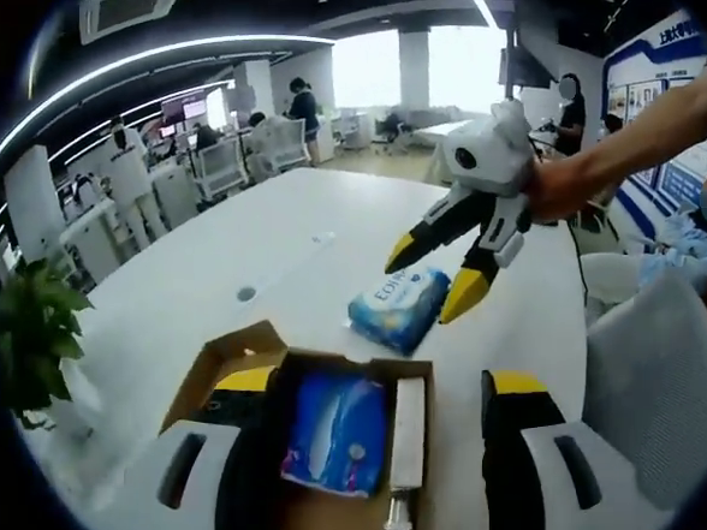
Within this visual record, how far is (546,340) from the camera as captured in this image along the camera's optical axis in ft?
1.015

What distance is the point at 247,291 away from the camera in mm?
476

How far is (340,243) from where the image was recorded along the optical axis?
0.584 meters

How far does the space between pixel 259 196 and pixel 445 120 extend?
4.517m

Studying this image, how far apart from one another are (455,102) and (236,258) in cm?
496.7

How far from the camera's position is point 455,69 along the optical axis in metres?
3.470

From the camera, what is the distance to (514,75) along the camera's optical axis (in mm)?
1049

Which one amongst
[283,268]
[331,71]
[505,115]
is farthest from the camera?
[331,71]

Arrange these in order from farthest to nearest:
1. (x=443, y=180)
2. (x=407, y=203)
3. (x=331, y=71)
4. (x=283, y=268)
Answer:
(x=331, y=71)
(x=443, y=180)
(x=407, y=203)
(x=283, y=268)

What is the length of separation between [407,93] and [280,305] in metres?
5.252

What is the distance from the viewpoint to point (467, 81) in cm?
349.9

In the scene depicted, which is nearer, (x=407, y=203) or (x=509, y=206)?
(x=509, y=206)

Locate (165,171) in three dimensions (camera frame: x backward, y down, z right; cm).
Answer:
(-217.8, -104.9, -217.7)

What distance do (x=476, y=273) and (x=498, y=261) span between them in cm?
2.4

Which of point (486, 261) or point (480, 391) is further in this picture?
point (480, 391)

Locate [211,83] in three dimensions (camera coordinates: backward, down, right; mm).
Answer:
(-4669, -4738, -3912)

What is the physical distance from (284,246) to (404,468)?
0.522 meters

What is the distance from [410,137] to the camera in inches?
167.33

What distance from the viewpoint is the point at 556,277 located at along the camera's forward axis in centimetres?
41.8

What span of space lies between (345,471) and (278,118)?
323.5cm

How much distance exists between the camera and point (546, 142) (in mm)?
1417

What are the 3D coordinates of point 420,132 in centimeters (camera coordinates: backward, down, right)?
(-209.3, -123.6, 60.1)

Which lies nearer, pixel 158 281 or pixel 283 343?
pixel 283 343
